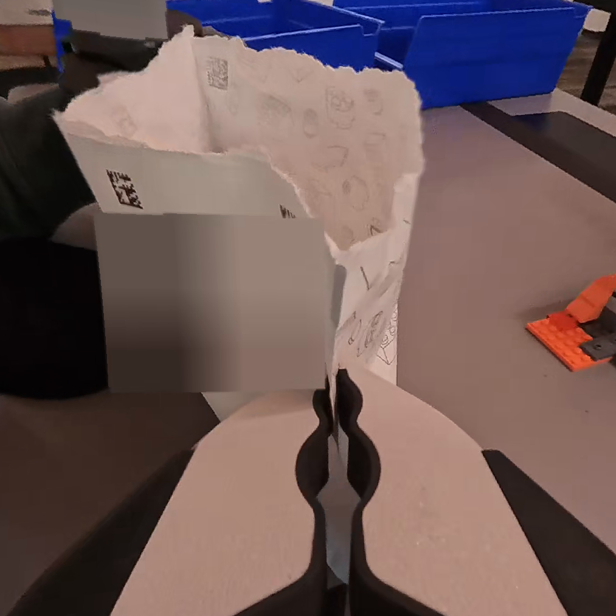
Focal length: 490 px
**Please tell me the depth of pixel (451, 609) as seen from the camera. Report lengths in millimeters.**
58 millimeters

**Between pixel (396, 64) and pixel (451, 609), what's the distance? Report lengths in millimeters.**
706 millimeters

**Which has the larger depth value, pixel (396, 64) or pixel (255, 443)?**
pixel (396, 64)

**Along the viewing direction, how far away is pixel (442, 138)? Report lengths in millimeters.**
628 millimeters

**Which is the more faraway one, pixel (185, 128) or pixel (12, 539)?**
pixel (12, 539)

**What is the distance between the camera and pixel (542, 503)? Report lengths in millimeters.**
76 millimeters

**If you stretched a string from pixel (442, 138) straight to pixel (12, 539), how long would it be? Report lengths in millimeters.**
591 millimeters

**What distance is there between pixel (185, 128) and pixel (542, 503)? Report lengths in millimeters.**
161 millimeters

